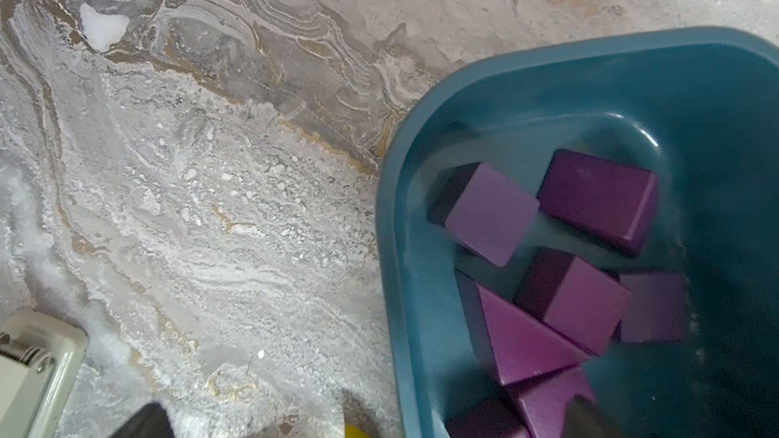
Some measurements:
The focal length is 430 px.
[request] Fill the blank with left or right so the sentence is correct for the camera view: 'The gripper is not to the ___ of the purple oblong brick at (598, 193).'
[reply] Right
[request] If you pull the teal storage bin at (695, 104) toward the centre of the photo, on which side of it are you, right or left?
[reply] Left
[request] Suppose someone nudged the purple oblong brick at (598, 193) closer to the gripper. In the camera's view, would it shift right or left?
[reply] Left
